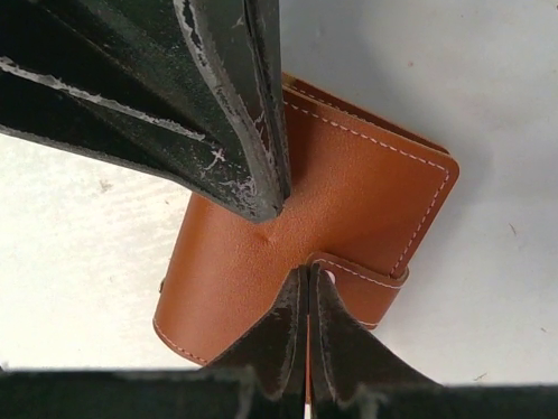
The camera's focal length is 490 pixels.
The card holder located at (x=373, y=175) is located 3.8 cm from the end effector's fingertips.
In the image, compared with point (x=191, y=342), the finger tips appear higher.
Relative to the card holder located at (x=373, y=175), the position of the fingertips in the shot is lower.
